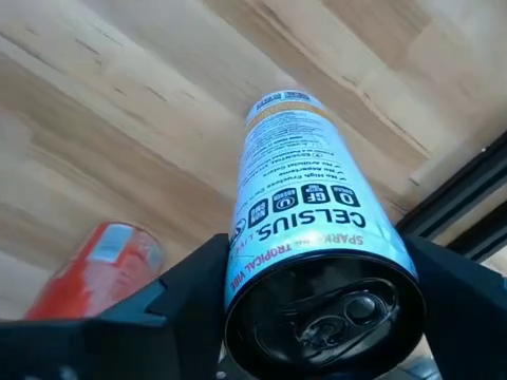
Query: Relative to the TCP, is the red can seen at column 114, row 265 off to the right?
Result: No
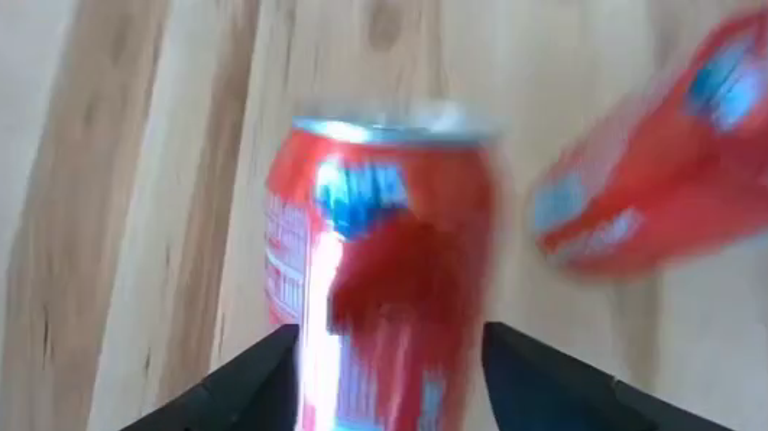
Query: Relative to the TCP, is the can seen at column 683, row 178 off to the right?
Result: Yes
